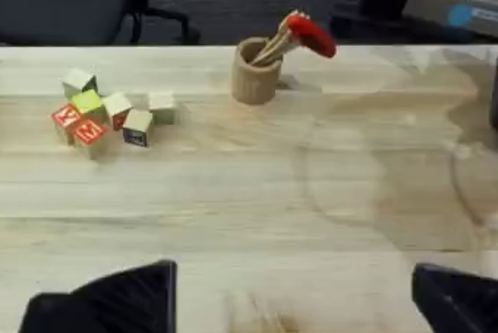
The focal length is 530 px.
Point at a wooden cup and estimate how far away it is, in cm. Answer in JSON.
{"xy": [255, 79], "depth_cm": 64.6}
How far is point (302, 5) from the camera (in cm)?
194.2
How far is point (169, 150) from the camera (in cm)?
64.9
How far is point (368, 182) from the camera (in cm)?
62.4
